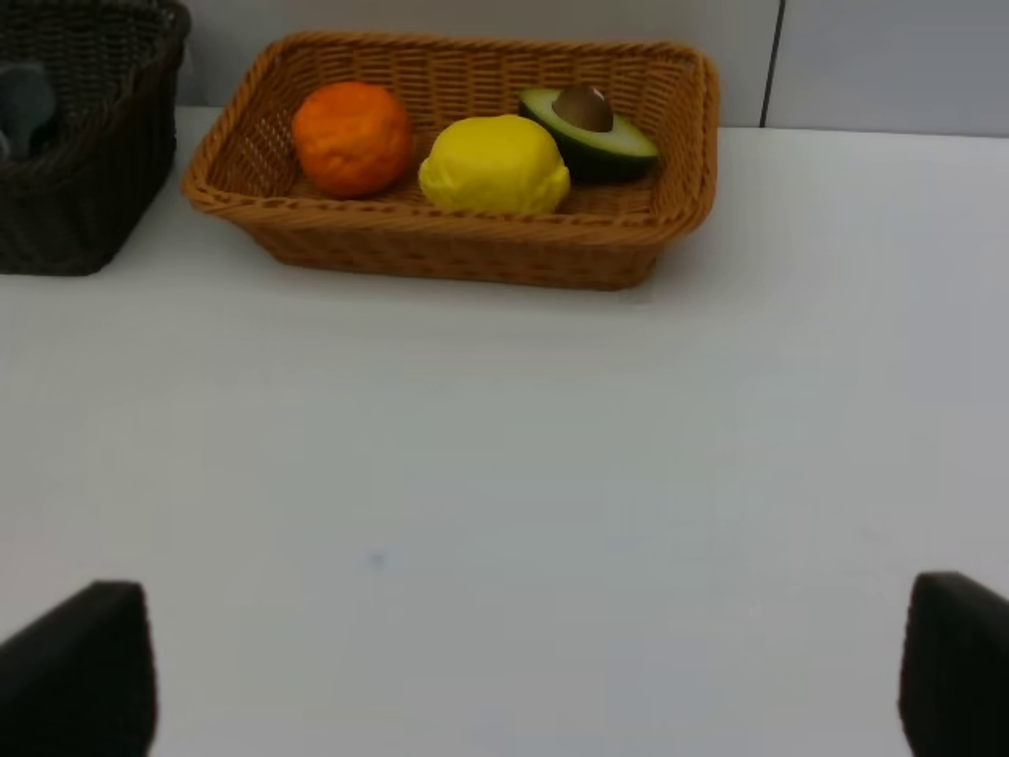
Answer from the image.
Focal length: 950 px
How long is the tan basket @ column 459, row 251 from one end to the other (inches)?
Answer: 11.7 in
